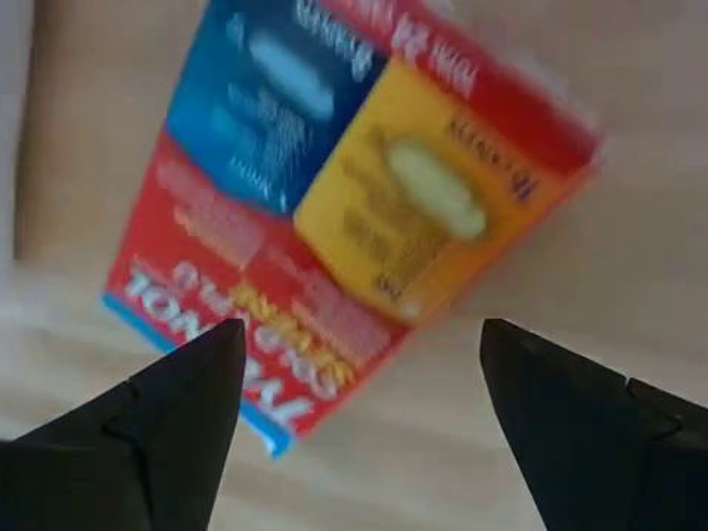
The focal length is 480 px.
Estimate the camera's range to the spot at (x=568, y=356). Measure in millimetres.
86 millimetres

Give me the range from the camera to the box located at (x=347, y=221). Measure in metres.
0.103 metres

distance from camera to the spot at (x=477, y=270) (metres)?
0.098 metres

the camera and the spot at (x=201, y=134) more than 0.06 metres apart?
yes

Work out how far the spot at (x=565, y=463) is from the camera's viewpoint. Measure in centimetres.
7.8 centimetres

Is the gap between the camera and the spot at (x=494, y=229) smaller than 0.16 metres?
yes

